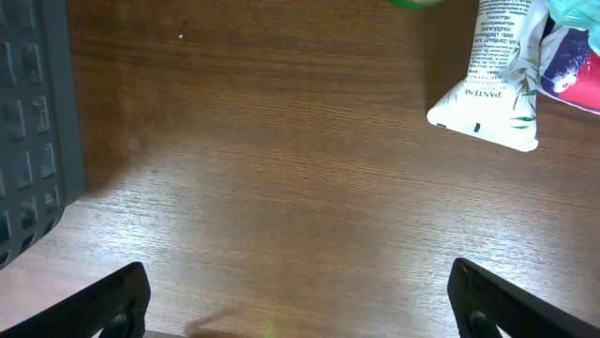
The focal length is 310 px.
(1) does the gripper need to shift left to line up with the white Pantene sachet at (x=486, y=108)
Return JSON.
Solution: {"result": false}
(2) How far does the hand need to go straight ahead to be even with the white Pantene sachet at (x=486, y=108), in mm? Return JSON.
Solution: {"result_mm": 131}
